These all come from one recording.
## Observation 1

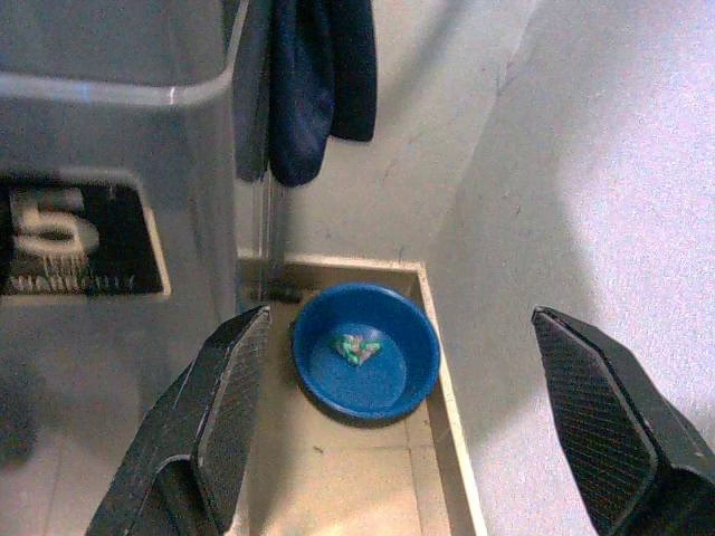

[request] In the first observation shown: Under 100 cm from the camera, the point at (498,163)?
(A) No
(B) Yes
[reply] (B)
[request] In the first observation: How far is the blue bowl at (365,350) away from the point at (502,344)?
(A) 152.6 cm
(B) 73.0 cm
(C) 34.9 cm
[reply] (C)
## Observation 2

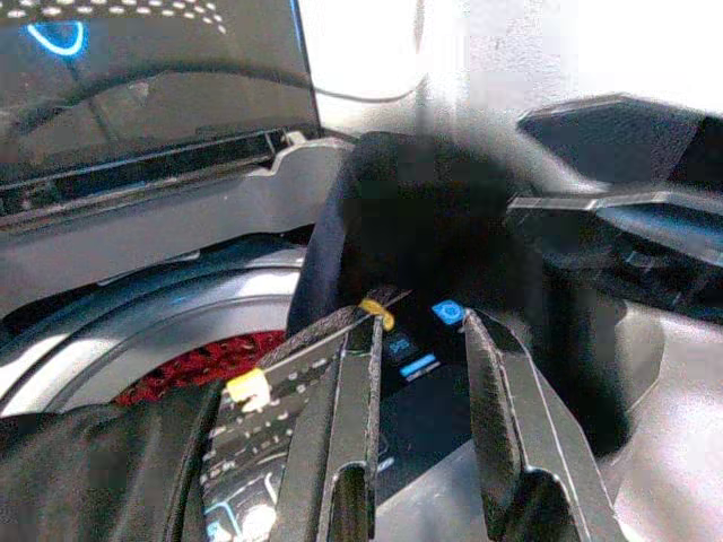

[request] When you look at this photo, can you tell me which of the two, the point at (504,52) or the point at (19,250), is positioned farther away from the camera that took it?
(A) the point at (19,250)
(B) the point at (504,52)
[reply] (B)
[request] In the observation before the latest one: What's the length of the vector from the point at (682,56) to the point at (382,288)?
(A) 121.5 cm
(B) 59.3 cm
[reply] (B)
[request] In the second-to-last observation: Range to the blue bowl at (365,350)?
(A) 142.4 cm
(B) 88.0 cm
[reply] (B)
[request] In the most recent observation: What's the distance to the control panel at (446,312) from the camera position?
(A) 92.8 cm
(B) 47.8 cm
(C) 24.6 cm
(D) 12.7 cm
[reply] (C)
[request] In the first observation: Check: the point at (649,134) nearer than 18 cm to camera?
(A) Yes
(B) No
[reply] (B)
